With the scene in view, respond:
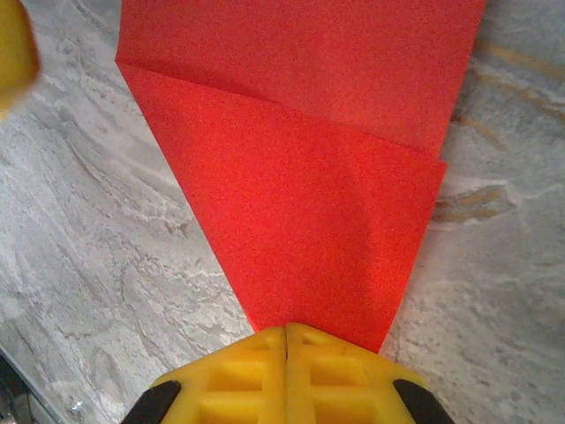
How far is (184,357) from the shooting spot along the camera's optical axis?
0.129 metres

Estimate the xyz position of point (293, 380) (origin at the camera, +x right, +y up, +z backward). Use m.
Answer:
(0.002, -0.031, -0.064)

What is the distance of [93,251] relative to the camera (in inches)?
6.06

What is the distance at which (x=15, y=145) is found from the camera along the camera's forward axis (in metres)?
0.180

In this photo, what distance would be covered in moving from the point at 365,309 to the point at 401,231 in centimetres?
2.1

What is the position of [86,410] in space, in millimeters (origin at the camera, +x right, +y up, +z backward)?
(-119, -119, -205)

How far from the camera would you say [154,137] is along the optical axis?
0.111m

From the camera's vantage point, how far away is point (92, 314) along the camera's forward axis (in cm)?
16.9

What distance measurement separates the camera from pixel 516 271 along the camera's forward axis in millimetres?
61

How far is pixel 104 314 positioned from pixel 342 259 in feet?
0.440

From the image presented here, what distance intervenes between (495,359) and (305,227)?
46mm

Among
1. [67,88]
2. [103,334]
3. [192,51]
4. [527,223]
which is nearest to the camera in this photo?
[527,223]

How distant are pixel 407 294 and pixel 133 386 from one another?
14.5cm

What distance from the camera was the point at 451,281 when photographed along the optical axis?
6.7 cm

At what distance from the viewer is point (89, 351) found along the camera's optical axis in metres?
0.181

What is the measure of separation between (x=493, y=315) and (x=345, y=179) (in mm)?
38

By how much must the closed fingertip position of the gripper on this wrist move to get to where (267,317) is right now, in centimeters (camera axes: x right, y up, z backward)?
(-0.5, 0.6, -0.3)

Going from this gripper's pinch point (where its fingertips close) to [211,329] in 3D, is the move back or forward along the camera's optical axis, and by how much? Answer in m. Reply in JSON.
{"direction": "forward", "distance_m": 0.022}

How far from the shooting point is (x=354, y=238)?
2.94 inches

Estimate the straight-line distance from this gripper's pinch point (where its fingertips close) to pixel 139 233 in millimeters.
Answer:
71

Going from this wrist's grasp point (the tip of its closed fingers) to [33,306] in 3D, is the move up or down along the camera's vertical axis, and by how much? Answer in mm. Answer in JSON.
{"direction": "down", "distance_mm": 25}

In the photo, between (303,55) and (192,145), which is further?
(192,145)

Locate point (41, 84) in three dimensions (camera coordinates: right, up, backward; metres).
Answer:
(-0.105, 0.056, -0.148)

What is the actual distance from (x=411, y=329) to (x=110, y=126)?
118 mm

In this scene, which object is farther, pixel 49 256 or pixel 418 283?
pixel 49 256

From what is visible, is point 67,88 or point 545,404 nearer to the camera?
point 545,404

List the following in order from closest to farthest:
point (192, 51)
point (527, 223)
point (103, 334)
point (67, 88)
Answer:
point (527, 223) → point (192, 51) → point (67, 88) → point (103, 334)
